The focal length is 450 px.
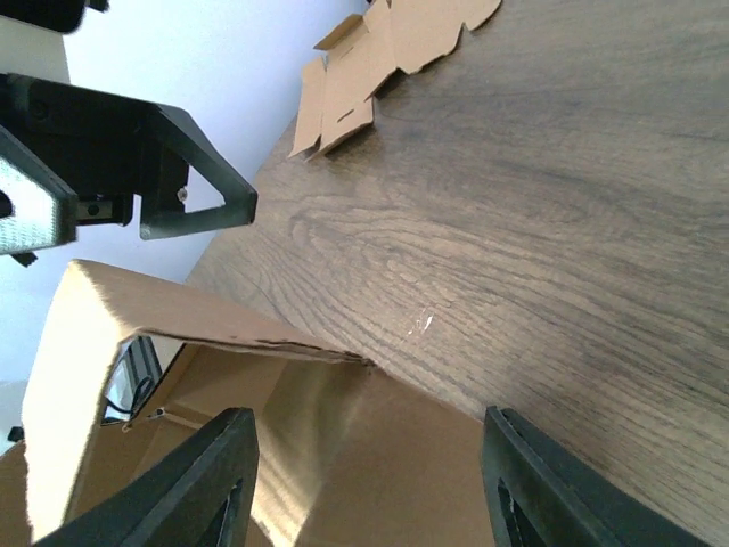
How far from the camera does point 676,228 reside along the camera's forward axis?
0.818ft

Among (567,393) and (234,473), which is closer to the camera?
(234,473)

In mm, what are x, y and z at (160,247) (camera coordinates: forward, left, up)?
(754, 345, 44)

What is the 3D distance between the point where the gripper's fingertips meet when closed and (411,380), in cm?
23.8

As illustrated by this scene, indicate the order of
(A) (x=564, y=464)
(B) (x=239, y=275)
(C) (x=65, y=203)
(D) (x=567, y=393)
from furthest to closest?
(B) (x=239, y=275), (D) (x=567, y=393), (C) (x=65, y=203), (A) (x=564, y=464)

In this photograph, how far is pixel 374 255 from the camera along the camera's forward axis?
42.6 centimetres

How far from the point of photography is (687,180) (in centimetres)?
25.7

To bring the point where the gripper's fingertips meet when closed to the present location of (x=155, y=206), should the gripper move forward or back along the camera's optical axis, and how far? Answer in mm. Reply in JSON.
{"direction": "forward", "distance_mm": 120}

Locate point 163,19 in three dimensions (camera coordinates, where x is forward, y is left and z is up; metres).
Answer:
(0.662, 0.299, 0.381)

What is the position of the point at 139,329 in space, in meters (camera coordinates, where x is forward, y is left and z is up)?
(0.078, 0.039, -0.010)

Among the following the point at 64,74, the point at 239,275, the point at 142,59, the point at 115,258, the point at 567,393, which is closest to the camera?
the point at 64,74

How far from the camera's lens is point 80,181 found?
20.0cm

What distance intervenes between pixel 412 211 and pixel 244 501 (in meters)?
0.352

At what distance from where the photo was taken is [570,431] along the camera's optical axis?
0.781ft

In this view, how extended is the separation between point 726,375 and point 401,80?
46.8 cm

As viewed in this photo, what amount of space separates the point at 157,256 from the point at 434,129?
1.750 feet

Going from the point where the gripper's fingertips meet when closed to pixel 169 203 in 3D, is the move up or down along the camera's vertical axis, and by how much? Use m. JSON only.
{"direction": "up", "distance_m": 0.069}

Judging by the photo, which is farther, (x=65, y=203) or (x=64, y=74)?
(x=64, y=74)

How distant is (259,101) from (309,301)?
46.5cm

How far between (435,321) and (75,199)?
0.857 ft

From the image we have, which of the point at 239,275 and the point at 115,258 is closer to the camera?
the point at 239,275

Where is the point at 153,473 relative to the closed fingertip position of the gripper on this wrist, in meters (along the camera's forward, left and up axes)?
(-0.031, 0.032, 0.005)

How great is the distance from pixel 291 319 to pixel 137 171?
0.275 m

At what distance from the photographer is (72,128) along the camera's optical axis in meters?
0.184

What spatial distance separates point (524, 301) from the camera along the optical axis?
29.4 centimetres

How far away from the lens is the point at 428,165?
1.419 feet

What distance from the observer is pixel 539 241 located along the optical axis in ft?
1.008
